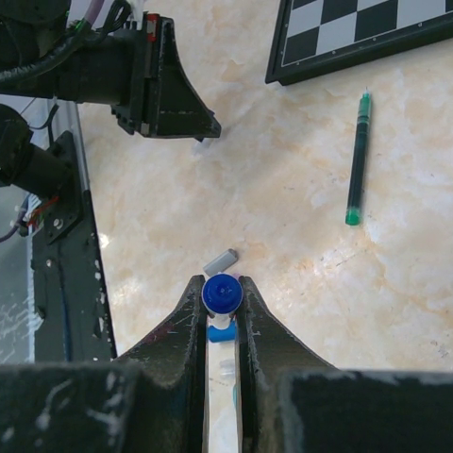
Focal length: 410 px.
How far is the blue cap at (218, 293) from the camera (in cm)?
12.3
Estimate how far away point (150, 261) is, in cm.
42.3
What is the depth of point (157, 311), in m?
0.39
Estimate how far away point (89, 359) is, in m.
0.42
